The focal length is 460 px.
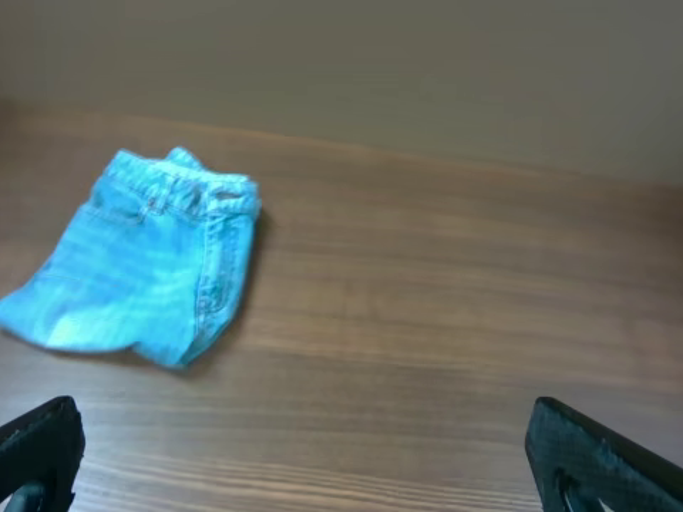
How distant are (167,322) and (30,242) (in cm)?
23.1

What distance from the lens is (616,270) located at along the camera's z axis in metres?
0.678

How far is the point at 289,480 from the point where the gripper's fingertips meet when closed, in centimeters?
37.9

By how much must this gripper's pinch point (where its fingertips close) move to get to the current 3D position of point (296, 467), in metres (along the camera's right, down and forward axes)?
(-0.035, 0.167, 0.340)

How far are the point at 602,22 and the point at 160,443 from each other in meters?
0.714

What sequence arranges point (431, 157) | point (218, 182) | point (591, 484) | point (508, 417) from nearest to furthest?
point (591, 484) → point (508, 417) → point (218, 182) → point (431, 157)

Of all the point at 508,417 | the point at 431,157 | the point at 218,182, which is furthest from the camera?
the point at 431,157

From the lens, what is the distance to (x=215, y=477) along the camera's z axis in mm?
416

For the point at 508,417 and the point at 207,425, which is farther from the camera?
the point at 508,417

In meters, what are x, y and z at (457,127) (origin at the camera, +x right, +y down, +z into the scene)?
(0.178, -0.200, 0.731)

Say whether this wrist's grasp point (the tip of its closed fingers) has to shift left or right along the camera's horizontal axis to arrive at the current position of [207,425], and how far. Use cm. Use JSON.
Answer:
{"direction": "left", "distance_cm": 12.4}

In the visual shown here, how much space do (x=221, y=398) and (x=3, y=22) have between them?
58.2 cm

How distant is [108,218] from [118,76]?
0.862 feet

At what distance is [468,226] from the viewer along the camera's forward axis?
67.9 centimetres

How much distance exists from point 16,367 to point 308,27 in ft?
1.729

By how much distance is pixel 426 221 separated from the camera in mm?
670

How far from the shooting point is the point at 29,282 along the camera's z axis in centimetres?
46.7

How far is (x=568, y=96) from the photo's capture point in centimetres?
69.1

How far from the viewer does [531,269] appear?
0.650 meters

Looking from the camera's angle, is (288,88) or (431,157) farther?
(431,157)

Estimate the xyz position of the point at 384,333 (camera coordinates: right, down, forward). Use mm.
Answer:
(49, 91, 544)

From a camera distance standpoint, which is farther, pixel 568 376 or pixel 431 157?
pixel 431 157

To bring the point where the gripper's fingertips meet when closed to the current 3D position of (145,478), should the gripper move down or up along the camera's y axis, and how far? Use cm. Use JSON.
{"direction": "down", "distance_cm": 16.8}

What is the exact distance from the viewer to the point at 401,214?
2.204 ft

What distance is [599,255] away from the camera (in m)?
0.692

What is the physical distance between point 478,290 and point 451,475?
238mm

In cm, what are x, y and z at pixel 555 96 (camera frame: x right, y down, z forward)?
(31.0, -23.3, 69.1)
